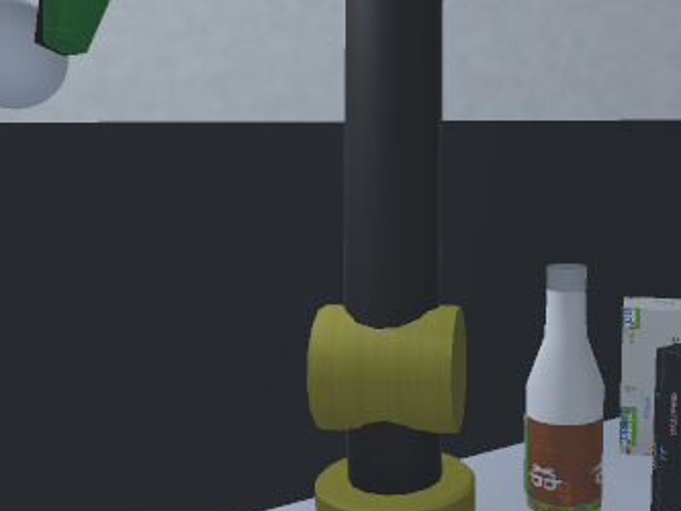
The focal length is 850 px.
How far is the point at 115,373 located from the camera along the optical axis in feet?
2.622

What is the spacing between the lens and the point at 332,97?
2.904 metres

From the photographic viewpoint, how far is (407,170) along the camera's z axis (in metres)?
0.695

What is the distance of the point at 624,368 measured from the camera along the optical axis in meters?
0.827

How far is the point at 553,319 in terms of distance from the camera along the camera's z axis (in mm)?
621

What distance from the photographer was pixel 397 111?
696 mm

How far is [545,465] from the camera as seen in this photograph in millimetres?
623

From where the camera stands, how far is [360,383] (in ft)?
2.224

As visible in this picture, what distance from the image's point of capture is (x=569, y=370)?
0.611 meters
